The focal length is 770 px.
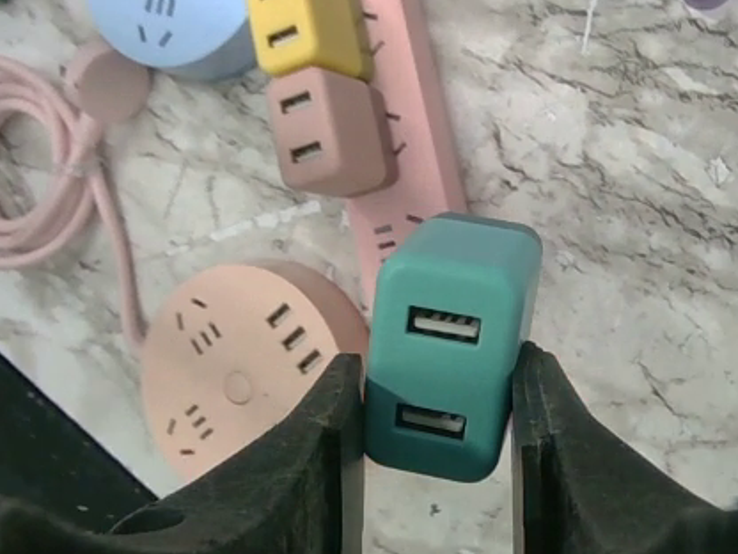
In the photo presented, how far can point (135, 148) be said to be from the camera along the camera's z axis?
0.41 meters

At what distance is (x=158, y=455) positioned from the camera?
40.5 cm

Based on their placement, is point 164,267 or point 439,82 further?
point 164,267

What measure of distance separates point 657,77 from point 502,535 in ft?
0.65

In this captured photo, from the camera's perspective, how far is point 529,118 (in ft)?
1.01

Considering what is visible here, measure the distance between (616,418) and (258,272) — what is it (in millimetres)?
161

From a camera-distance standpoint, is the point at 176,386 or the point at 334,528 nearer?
the point at 334,528

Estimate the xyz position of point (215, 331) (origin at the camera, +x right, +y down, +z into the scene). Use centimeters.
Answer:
(-6.5, 2.4, 35.0)

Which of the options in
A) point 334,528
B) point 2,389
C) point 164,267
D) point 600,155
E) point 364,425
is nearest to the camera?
point 334,528

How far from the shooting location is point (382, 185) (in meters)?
0.30

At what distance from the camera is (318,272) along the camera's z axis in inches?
13.98

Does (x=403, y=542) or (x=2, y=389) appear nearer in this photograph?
(x=403, y=542)

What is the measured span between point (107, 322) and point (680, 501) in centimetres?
38.1

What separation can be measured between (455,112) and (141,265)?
0.596 ft

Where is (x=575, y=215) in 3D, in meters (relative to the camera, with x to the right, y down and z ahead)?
(0.083, -0.025, 0.301)

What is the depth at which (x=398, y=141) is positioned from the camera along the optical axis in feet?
1.00

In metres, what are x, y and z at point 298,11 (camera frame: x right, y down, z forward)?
(-0.023, -0.092, 0.272)

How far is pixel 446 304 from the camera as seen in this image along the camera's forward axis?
5.08 inches

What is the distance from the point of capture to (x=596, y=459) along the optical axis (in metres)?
0.09

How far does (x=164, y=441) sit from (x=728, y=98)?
282 mm

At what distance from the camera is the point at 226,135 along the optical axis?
379 mm

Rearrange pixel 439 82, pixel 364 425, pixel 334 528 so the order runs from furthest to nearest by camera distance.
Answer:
pixel 439 82 → pixel 364 425 → pixel 334 528

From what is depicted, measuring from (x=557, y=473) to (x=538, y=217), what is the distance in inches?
9.17
